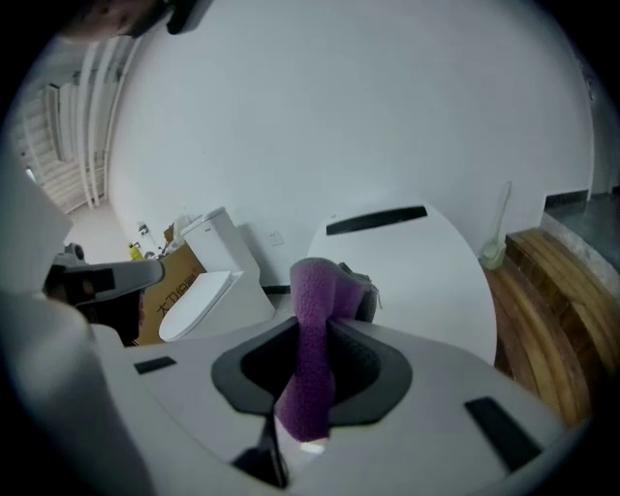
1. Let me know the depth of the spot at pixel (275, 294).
109.6 cm
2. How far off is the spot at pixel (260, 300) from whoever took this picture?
81.1 cm
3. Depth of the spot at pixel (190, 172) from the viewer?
70.3 cm
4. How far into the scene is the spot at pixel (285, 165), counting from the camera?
57.6 cm
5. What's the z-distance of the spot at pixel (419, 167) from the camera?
44.2 cm
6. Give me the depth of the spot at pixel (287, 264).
89.2 cm
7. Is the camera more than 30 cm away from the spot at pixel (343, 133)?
Yes
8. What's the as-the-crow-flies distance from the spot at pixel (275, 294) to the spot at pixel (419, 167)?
116.7 cm
